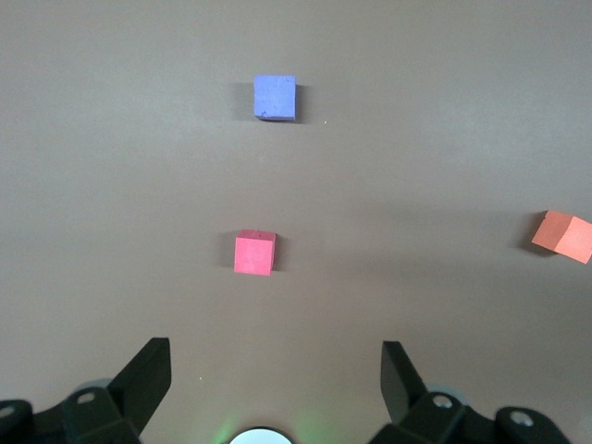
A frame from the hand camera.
Q: In what sideways direction, relative to this photo, does the purple-blue cube @ x=275, y=98 have to be moved to line up with the gripper?
A: Right
Q: Relative to the pinkish-red cube @ x=253, y=252, is the gripper on the right or the left in this photo?
A: Right
Q: Take the pinkish-red cube @ x=253, y=252 as the reference point: in the frame, is the purple-blue cube @ x=275, y=98 up or down from it?
A: Up
